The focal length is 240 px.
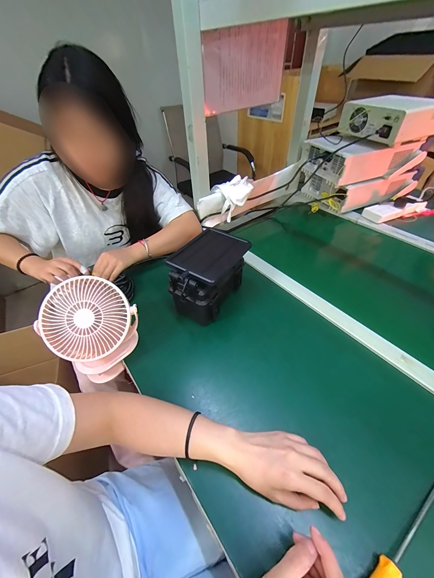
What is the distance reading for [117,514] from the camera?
390mm

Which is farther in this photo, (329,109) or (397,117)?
(329,109)

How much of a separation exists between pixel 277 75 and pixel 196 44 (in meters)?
0.353

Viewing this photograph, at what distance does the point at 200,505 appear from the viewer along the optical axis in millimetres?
327

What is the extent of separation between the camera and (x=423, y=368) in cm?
43.3

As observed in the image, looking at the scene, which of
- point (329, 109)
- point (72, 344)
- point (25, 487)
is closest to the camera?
point (25, 487)

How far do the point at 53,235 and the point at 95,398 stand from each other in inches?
21.55

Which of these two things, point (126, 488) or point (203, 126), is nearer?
point (126, 488)

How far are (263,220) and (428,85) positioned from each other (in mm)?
1632

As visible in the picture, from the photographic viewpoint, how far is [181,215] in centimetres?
72.0

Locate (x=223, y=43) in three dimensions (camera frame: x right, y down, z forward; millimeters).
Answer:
(17, -617, 598)

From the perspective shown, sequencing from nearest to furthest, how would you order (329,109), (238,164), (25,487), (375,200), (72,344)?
(25,487) → (72,344) → (375,200) → (329,109) → (238,164)

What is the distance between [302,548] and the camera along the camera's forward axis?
246 millimetres

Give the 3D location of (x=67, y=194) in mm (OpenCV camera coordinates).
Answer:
(-410, -259, 649)

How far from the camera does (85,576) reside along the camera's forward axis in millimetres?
305

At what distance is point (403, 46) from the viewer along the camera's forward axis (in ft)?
4.900

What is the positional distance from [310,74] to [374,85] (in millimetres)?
1474

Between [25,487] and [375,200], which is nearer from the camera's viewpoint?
[25,487]

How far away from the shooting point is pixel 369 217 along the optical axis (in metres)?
0.803

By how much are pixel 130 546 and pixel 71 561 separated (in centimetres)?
11.0

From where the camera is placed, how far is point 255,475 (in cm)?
31.3

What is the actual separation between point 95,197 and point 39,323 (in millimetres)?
422

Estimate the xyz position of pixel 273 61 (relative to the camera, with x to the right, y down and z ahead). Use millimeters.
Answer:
(169, -675, 704)
